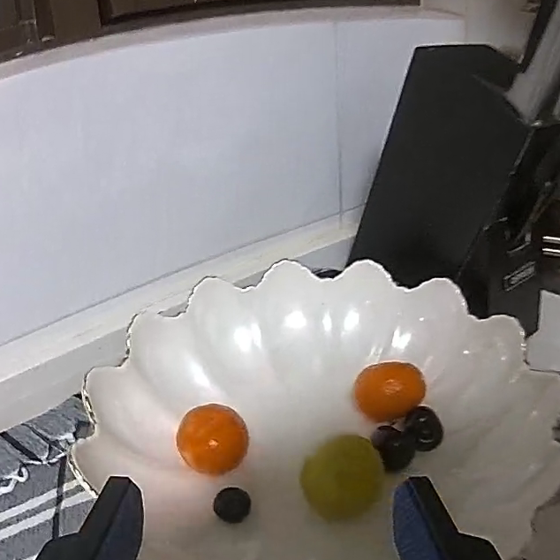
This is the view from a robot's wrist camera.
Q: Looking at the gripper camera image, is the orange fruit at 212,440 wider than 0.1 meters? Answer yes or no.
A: No.
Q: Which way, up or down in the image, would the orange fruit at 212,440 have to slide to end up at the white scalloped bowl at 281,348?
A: Up.
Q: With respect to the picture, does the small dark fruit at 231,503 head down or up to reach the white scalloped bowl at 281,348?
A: Up.
